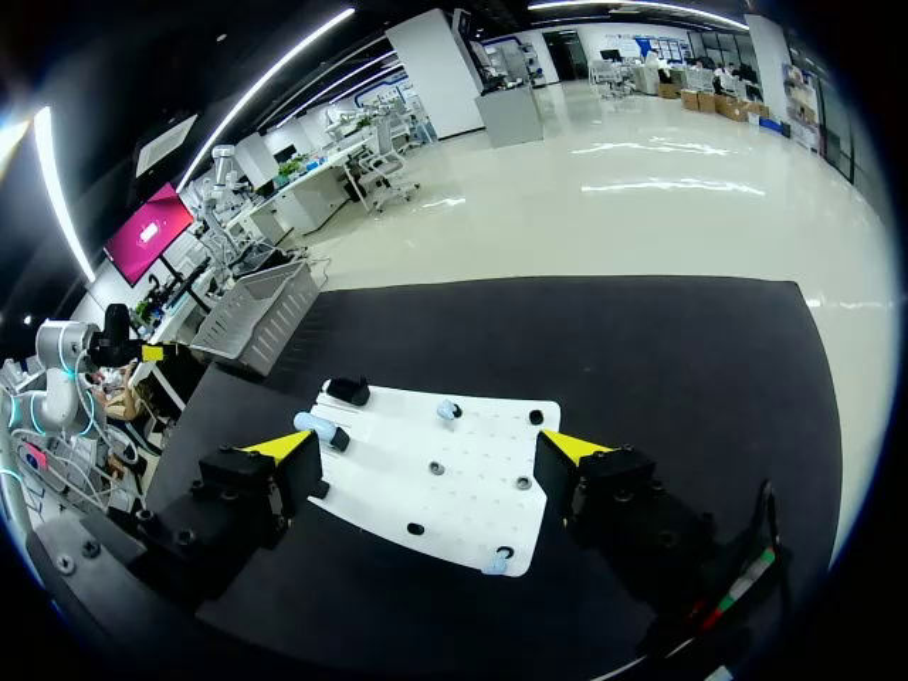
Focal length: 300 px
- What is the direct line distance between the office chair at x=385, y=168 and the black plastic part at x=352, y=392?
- 305.4 cm
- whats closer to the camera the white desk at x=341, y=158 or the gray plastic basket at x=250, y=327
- The gray plastic basket
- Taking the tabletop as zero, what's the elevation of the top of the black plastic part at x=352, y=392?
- 3.3 cm
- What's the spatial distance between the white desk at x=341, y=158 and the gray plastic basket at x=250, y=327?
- 308.0 cm
